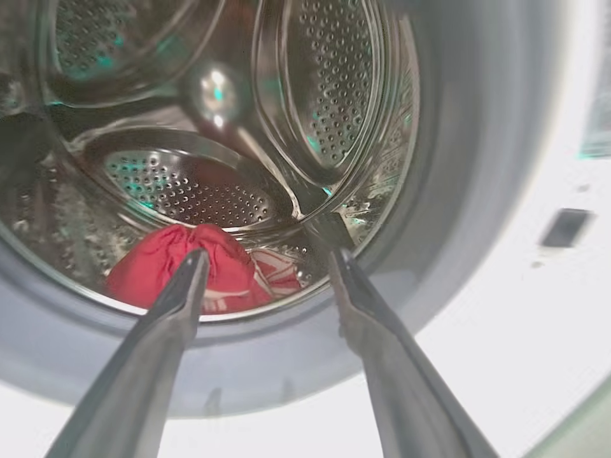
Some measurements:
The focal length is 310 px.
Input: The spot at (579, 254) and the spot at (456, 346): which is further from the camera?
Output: the spot at (456, 346)
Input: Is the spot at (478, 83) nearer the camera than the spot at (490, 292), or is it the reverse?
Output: the spot at (478, 83)
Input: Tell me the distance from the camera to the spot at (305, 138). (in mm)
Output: approx. 486 millimetres
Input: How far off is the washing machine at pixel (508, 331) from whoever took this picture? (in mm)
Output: approx. 206 millimetres
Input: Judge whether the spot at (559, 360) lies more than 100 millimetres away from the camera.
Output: yep
